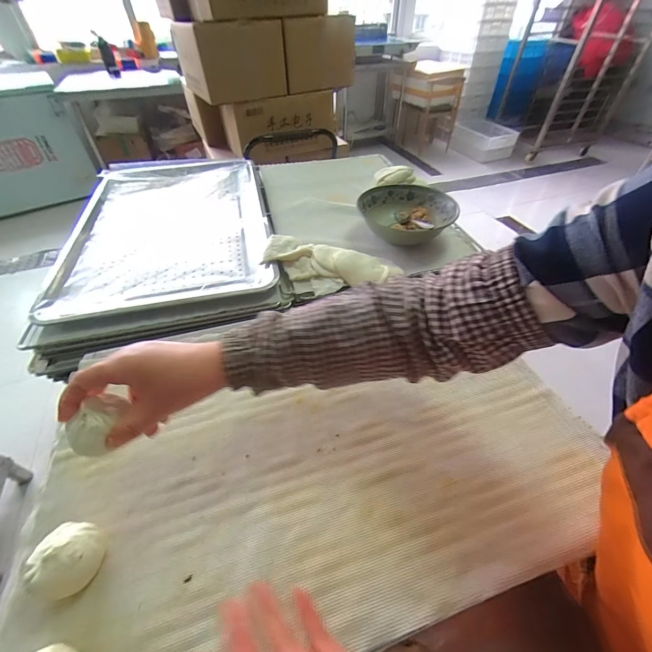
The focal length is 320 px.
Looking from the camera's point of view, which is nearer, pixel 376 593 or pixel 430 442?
pixel 376 593

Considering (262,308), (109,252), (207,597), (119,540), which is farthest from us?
(109,252)

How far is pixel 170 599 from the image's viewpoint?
0.275 metres

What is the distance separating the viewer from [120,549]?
30.0 centimetres

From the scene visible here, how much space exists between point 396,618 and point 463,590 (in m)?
0.062

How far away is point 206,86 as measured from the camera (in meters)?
1.372

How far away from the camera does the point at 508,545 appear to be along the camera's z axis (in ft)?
0.968

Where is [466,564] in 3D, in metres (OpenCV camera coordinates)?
(0.126, 0.213, 0.286)

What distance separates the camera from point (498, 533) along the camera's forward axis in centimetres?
30.2

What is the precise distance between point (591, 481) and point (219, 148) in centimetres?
207.6

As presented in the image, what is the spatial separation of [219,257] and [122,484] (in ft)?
1.371

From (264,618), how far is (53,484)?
28.1cm

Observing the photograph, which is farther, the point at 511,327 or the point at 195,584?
the point at 195,584

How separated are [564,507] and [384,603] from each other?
0.664 feet

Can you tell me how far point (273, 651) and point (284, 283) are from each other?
1.498 ft

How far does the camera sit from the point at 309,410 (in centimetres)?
39.5

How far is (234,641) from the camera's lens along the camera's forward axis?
201 mm

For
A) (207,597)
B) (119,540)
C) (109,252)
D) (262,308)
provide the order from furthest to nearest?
1. (109,252)
2. (262,308)
3. (119,540)
4. (207,597)

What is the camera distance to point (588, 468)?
1.120 feet

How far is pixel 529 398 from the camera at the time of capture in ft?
1.323

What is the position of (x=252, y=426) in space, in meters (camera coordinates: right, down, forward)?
(-0.087, 0.120, 0.381)

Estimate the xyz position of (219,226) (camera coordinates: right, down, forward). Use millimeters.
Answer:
(-236, -221, 708)

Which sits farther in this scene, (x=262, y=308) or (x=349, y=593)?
(x=262, y=308)
